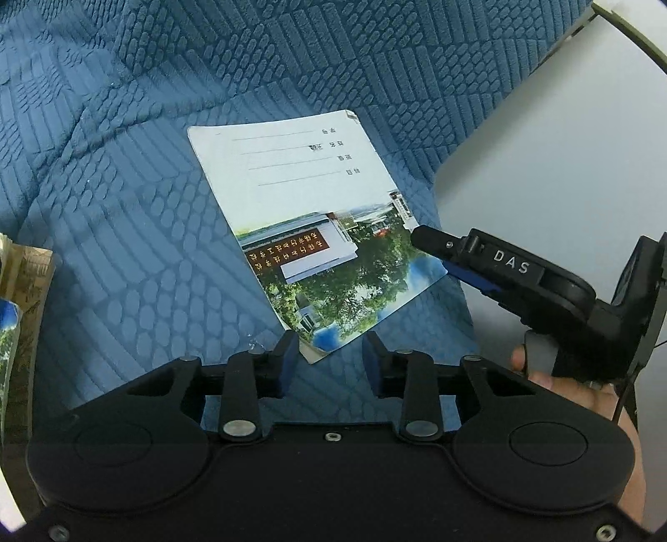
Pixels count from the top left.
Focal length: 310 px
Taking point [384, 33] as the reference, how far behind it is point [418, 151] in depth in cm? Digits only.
10.7
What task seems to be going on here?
A gripper seems to be lined up to pick up a thin booklet from a blue textured surface.
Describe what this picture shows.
A black two-jaw gripper points at a booklet with a photo of greenery and a sign on its cover, lying on blue patterned fabric, while a hand holds a black device at the right.
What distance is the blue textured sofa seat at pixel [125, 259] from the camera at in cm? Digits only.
14.6
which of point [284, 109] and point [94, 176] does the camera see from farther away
point [284, 109]
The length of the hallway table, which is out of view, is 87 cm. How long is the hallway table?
87 cm
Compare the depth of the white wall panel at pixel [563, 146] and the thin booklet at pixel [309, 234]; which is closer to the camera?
thin booklet
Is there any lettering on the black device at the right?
Yes, the device has the letters DAS on it.
